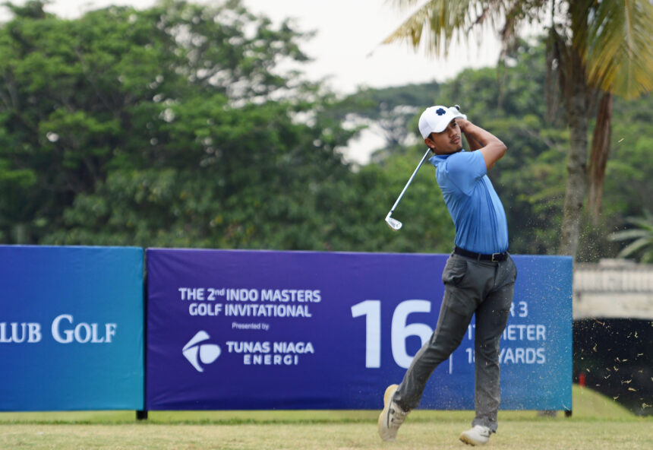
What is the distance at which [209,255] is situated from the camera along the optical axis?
13352mm

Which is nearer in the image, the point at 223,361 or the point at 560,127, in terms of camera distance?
the point at 223,361

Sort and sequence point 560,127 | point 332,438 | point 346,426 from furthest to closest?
point 560,127 → point 346,426 → point 332,438

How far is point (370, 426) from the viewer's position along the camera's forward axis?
12.5 metres

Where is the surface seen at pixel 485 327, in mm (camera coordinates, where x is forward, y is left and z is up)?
(9484, -912, -590)

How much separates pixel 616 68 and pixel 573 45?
149cm

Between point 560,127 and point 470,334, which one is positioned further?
point 560,127

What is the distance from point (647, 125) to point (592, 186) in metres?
60.6

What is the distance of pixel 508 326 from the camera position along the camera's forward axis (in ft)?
44.8

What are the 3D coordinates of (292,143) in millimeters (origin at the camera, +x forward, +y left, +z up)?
(56469, 1153, 2786)

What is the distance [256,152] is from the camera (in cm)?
5491

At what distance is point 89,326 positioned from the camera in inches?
509

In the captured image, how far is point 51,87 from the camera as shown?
177 feet

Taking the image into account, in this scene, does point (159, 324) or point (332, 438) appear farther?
point (159, 324)

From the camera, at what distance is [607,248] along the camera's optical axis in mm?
16547

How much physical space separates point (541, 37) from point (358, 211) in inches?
1425

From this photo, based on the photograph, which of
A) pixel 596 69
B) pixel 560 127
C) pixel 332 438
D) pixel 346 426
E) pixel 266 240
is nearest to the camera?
pixel 332 438

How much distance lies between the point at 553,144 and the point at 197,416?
2555 inches

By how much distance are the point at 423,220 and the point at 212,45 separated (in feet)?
32.4

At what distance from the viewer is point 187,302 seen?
43.4 feet

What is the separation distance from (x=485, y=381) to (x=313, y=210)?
144ft

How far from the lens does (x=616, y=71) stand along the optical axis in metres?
14.9

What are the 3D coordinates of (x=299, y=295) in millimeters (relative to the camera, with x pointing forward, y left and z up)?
(13445, 219, -571)
